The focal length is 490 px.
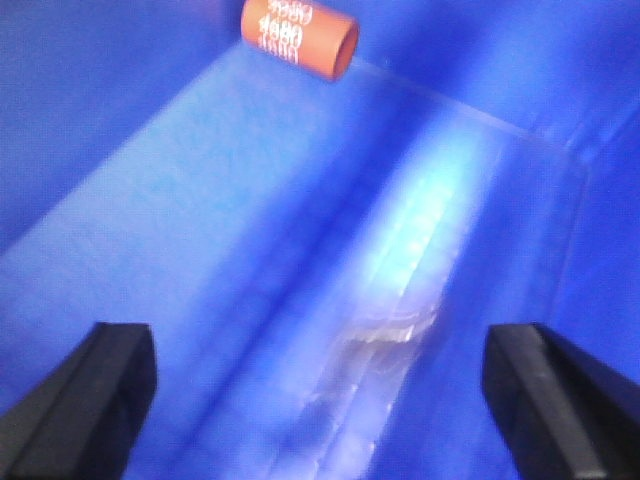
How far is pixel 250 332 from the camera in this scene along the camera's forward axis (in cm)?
29.7

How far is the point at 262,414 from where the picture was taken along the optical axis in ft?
0.903

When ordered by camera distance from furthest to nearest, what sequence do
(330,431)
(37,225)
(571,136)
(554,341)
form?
(571,136)
(37,225)
(330,431)
(554,341)

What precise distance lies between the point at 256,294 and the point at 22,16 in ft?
0.623

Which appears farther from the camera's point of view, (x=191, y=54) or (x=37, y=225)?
(x=191, y=54)

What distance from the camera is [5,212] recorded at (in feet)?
0.930

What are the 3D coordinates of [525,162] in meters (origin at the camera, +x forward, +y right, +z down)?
(0.390, 0.160, -0.048)

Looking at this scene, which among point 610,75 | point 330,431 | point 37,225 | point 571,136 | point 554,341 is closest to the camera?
point 554,341

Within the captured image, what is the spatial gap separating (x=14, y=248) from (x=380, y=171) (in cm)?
24.4

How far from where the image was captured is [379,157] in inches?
14.80

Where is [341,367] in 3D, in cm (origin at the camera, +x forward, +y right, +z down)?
(29.1, 1.2, 8.5)

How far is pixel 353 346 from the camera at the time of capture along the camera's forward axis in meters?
0.298

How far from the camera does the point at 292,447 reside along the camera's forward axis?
268mm

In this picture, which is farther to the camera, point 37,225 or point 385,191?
point 385,191

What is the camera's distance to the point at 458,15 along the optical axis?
0.357 metres

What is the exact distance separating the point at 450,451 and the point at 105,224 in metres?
0.249

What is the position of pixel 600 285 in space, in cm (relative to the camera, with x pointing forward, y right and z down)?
(29.6, 16.6, 3.7)

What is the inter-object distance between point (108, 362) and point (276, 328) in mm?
210

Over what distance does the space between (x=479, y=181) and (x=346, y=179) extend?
10.2 centimetres

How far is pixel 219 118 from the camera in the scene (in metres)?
0.381

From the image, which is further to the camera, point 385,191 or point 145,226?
point 385,191

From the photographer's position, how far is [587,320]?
28.7 cm

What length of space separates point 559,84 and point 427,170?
0.373 ft
